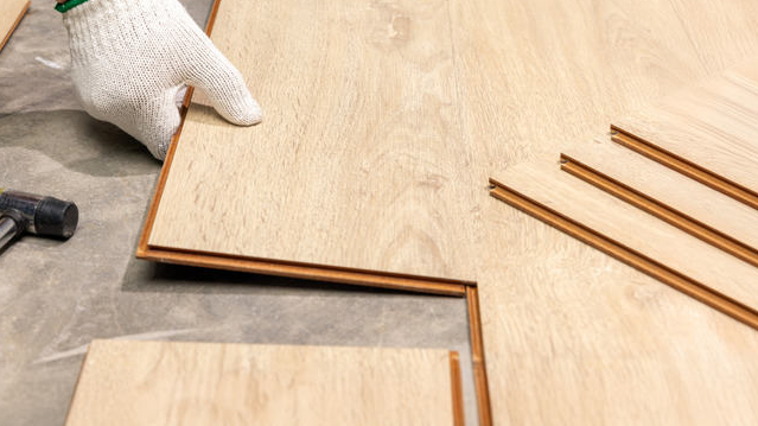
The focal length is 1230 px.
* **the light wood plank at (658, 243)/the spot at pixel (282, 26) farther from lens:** The spot at pixel (282, 26).
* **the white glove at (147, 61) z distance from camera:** 928 millimeters.
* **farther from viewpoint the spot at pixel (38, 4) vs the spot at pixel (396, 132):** The spot at pixel (38, 4).
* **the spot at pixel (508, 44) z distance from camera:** 1077 millimeters.
